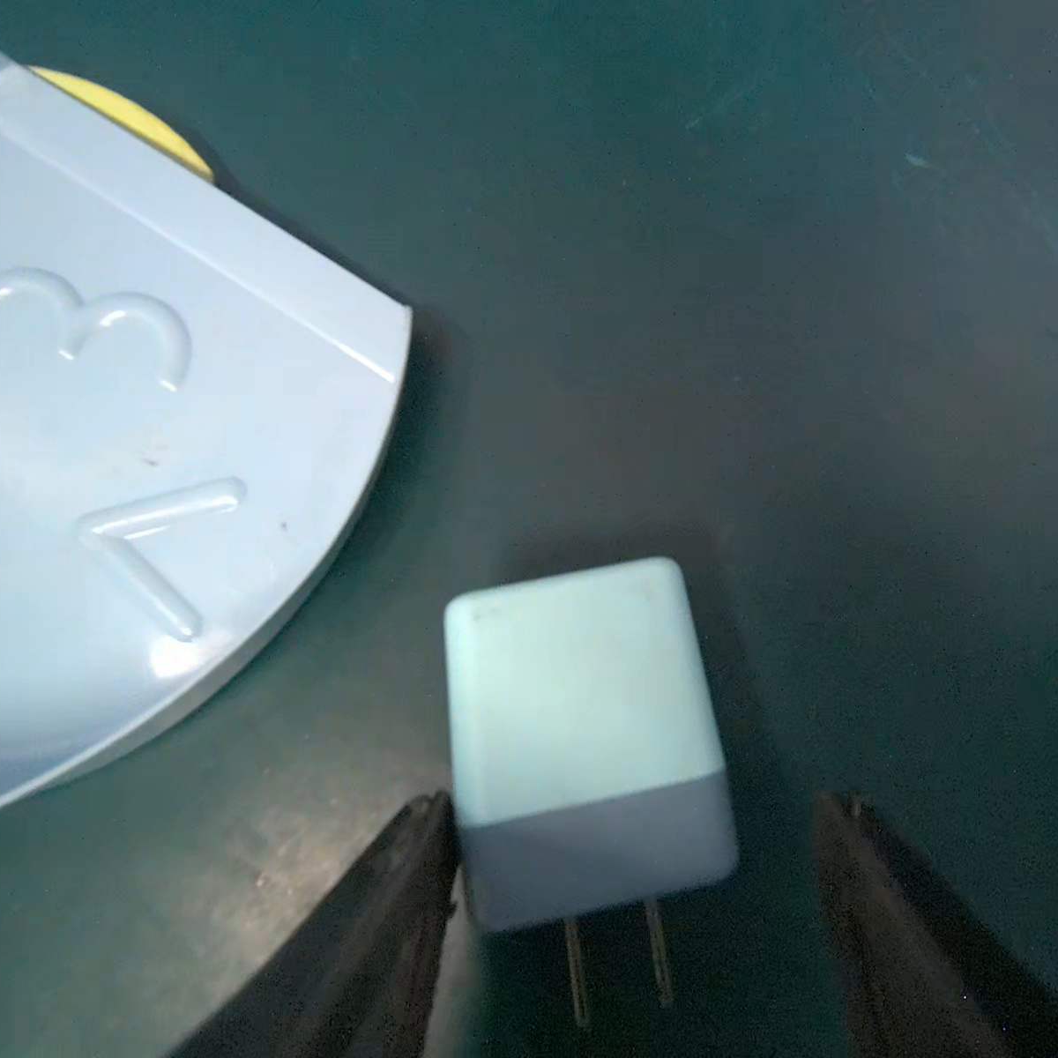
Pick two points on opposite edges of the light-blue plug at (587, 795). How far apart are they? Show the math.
Real size ≈ 4.2 cm
Edges: (457, 817), (727, 773)
Size in pixels = √((727 − 457)² + (817 − 773)²) = 274 px
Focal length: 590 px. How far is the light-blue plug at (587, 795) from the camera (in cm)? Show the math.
Depth = focal length × real size / size in pixels = 590 × 4.2 / 274 = 9.0 cm
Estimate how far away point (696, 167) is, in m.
0.158
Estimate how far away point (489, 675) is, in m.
0.096
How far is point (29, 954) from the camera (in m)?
0.103
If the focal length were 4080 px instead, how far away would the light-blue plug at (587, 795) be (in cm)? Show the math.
Depth = focal length × real size / size in pixels = 4080 × 4.2 / 274 = 62.5 cm
